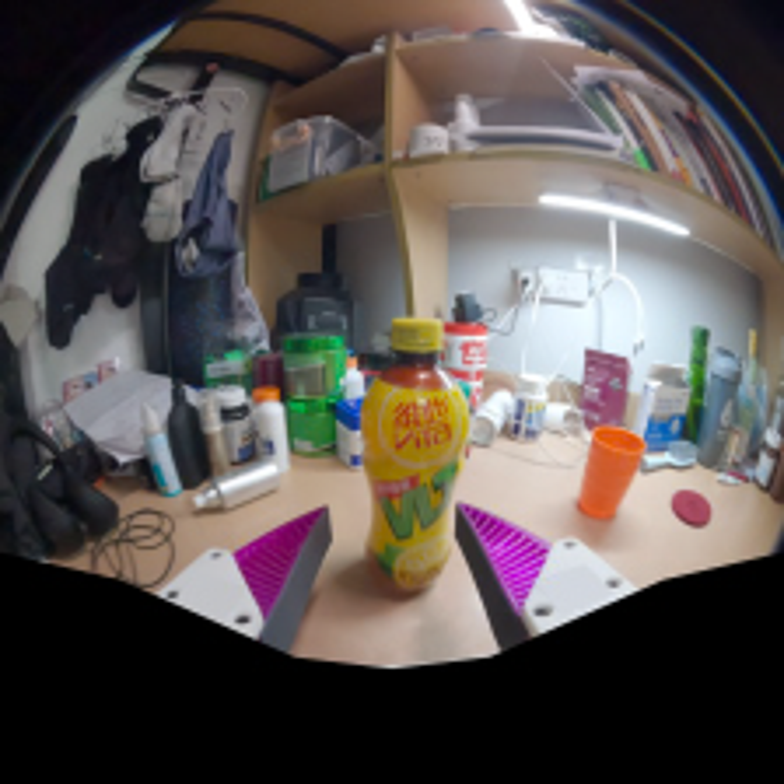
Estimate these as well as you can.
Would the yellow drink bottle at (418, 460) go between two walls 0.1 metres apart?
Yes
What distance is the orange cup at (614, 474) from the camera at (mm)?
258 millimetres
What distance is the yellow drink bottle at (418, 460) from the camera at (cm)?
16.7 centimetres
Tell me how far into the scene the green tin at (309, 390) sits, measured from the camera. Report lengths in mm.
414 millimetres
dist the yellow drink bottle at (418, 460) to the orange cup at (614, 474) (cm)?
24.9 centimetres
